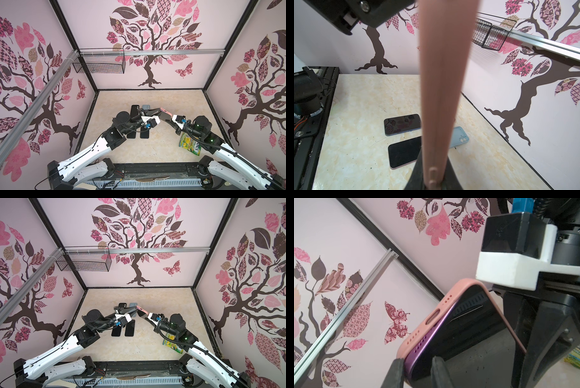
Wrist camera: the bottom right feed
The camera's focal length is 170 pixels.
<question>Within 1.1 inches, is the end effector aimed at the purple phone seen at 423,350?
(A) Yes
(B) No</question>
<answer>A</answer>
